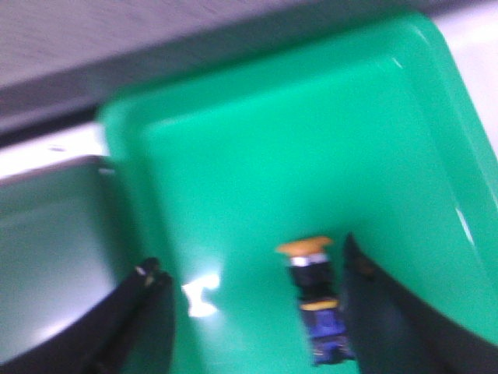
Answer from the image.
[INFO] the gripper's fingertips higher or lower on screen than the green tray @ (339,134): lower
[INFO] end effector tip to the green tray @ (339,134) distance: 20.7 centimetres
